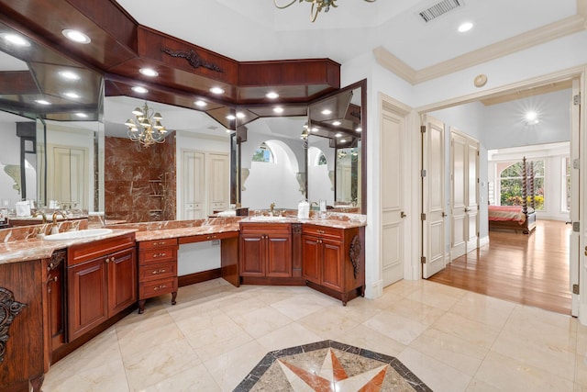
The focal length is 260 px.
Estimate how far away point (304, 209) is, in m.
3.600
